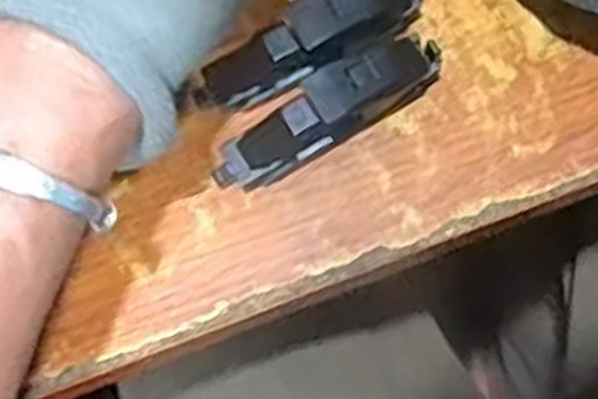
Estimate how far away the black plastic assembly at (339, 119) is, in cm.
34.0
